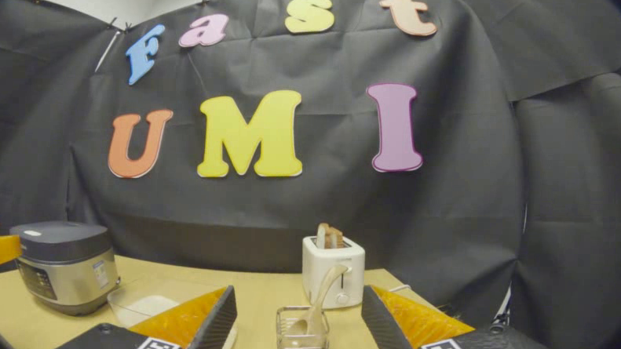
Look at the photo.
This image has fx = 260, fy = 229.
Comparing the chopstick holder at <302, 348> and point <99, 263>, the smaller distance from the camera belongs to the chopstick holder at <302, 348>.
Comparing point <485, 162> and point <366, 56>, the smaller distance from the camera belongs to point <485, 162>.
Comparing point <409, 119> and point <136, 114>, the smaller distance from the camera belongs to point <409, 119>.
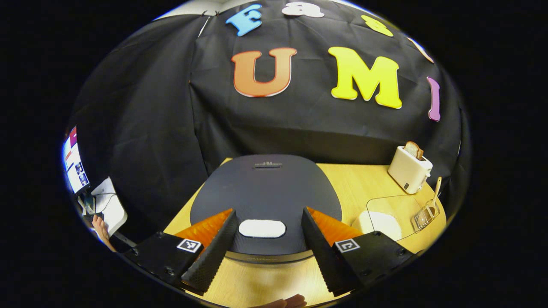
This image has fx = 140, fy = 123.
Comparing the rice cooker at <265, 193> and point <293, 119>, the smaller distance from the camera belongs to the rice cooker at <265, 193>.
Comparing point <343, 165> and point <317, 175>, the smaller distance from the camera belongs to point <317, 175>.
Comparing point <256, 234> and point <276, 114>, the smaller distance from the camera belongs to point <256, 234>.
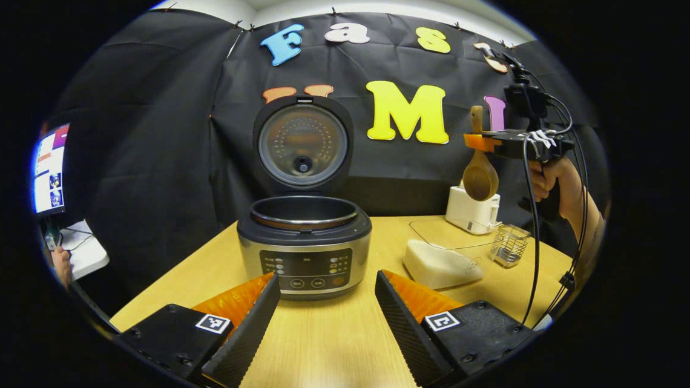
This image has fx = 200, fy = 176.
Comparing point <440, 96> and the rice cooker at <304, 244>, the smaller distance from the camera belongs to the rice cooker at <304, 244>.
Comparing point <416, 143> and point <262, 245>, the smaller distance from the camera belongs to point <262, 245>.
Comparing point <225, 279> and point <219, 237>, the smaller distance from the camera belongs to point <225, 279>.
